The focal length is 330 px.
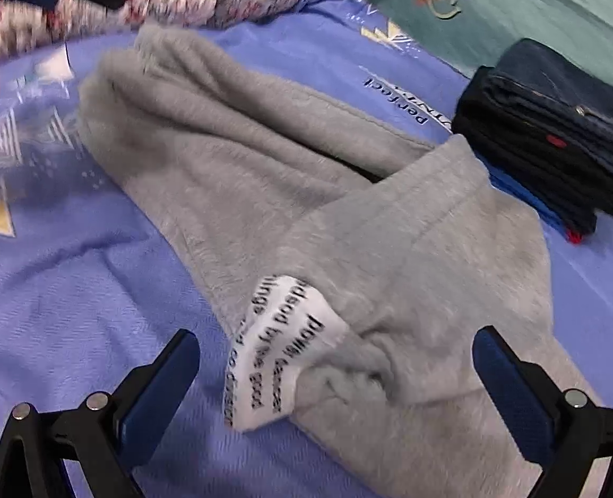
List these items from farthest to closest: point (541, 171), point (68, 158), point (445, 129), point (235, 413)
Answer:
point (445, 129), point (541, 171), point (68, 158), point (235, 413)

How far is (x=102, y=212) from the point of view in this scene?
18.6cm

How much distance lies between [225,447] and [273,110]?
0.746 feet

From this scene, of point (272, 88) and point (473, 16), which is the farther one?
point (473, 16)

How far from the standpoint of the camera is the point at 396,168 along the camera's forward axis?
0.800 feet

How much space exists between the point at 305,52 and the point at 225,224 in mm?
399

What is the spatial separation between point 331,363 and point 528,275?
0.574 feet

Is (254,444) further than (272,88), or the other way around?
(272,88)

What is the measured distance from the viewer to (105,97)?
0.230 m

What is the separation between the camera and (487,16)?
427mm

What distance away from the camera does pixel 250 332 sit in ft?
0.394

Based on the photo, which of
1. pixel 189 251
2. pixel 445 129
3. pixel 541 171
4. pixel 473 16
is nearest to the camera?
pixel 189 251

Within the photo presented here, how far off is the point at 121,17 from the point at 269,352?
1.685 feet

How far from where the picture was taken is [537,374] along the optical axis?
7.0cm

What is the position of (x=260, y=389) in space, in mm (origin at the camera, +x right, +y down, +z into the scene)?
(-20, 57, 124)

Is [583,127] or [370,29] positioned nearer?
[583,127]

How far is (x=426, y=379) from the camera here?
0.145 meters

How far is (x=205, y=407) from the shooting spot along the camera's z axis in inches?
5.14

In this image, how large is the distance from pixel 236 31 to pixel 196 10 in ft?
0.290

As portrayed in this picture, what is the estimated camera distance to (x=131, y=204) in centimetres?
19.9

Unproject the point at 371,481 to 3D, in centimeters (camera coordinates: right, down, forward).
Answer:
(2.7, 10.6, 11.9)

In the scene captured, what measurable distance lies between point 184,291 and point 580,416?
176mm

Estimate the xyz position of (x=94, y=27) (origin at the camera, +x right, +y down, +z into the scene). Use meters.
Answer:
(-0.320, -0.313, 0.318)
